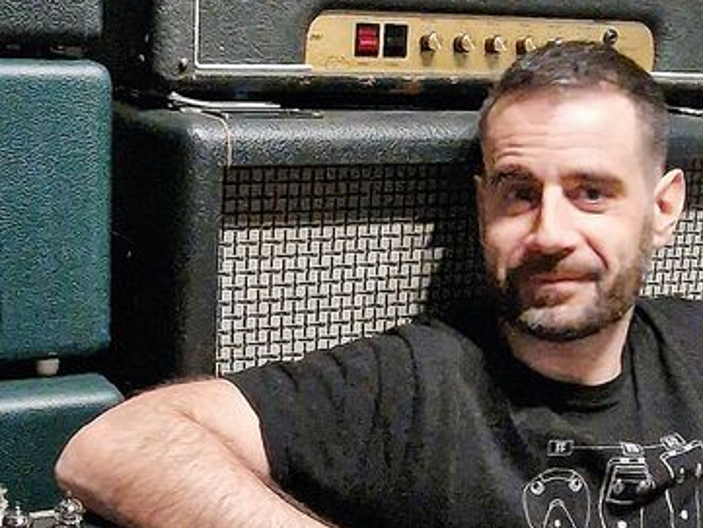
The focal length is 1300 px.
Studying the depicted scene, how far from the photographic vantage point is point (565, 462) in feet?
4.20

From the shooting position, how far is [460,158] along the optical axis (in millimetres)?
1356

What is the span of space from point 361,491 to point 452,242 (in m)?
0.32

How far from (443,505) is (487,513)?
1.7 inches

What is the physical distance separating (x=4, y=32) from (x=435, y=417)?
1.73ft

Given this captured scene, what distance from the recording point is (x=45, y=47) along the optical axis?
1225 mm

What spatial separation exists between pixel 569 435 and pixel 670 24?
0.53m

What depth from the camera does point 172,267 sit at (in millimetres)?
1257

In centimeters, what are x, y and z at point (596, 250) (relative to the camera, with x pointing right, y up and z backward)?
(23, 1, -125)

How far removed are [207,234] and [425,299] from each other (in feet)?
0.92

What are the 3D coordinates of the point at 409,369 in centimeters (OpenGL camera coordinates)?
(6, -10, -126)

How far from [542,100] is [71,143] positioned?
1.48ft

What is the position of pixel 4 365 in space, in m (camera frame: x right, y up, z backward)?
(-0.33, -0.10, -1.23)

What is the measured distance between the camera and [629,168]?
1282mm

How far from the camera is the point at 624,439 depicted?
1310 mm

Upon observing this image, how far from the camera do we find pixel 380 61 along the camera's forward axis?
4.55 ft

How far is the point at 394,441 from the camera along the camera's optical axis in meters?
1.23

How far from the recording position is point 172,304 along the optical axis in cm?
126
